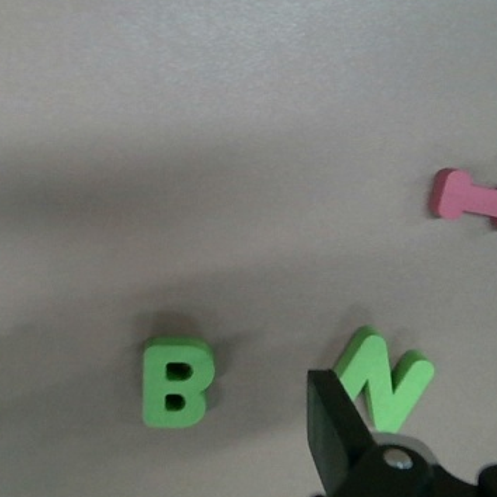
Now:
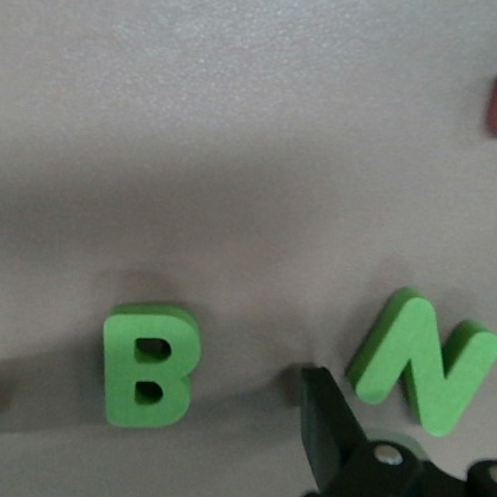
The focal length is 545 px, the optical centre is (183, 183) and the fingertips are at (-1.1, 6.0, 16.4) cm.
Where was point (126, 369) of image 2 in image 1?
[159, 385]
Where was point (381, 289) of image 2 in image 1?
[348, 327]
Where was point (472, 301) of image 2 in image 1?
[416, 336]
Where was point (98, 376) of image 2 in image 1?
[137, 389]
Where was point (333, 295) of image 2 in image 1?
[312, 331]
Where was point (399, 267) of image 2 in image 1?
[362, 311]
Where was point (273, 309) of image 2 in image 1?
[268, 339]
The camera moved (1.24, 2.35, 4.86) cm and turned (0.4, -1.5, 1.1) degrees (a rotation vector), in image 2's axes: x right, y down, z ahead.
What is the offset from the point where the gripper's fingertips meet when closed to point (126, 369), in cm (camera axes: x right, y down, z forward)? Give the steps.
Same point in image 1: (159, 385)
Lens distortion: small
Corrected for the turn = (159, 385) rotated by (-0.4, 1.5, -1.1) degrees = (177, 389)
Shift in x = 177 - 126 = 51 px
Pixels from centre = 177 - 183 = -6 px
Depth = (focal length · move right - pixels from centre · move ahead) / shift = (545 · 1.24 - (-6) · 4.86) / 51 = (675.8 - (-29.16)) / 51 = 704.96 / 51 = 13.8 cm
Right of the camera = (x - centre x) · depth / focal length = (126 - 183) · 13.8 / 545 = -1.4 cm
Down from the camera = (y - centre y) · depth / focal length = (369 - 183) · 13.8 / 545 = 4.7 cm
Offset = (right, down, depth) - fingertips = (-1.4, 4.7, 13.8) - (-1.1, 6.0, 16.4) = (-0.3, -1.3, -2.6) cm
Would the fingertips close on that exact spot? maybe
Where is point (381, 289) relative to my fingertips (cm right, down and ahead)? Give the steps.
Same point in image 1: (348, 327)
Lens distortion: small
Corrected for the turn = (348, 327) rotated by (-0.4, 1.5, -1.1) degrees = (367, 329)
Shift in y = 329 - 289 = 40 px
Pixels from centre = 329 - 183 = 146 px
Depth = (focal length · move down - pixels from centre · move ahead) / shift = (545 · 2.35 - 146 · 4.86) / 40 = (1280.75 - 709.56) / 40 = 571.19 / 40 = 14.3 cm
Right of the camera = (x - centre x) · depth / focal length = (381 - 183) · 14.3 / 545 = 5.2 cm
Down from the camera = (y - centre y) · depth / focal length = (289 - 183) · 14.3 / 545 = 2.8 cm
Offset = (right, down, depth) - fingertips = (5.2, 2.8, 14.3) - (-1.1, 6.0, 16.4) = (6.3, -3.2, -2.1) cm
Would the fingertips close on that exact spot? no
